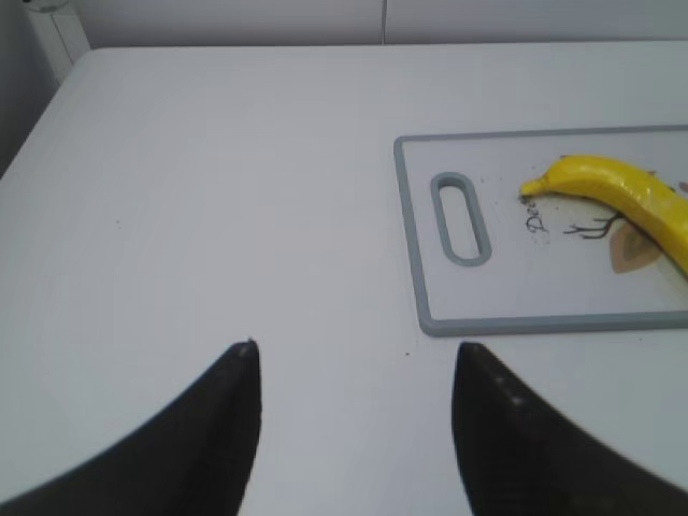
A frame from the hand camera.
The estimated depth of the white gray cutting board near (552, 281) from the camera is 416 mm.
